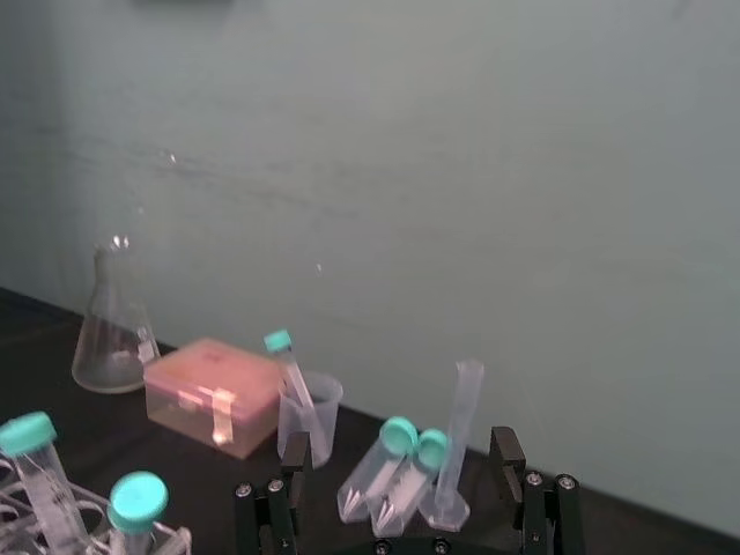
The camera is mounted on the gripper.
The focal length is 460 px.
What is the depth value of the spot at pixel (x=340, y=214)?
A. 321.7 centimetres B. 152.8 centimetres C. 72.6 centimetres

C. 72.6 centimetres

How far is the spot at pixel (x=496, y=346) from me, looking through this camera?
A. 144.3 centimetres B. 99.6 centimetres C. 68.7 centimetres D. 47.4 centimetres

C. 68.7 centimetres

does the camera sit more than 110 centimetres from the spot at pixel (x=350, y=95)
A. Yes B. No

B. No

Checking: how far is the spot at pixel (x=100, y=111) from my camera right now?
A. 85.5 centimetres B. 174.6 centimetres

A. 85.5 centimetres

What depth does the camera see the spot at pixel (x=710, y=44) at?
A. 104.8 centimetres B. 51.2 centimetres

B. 51.2 centimetres

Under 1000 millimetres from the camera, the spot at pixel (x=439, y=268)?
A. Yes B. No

A. Yes

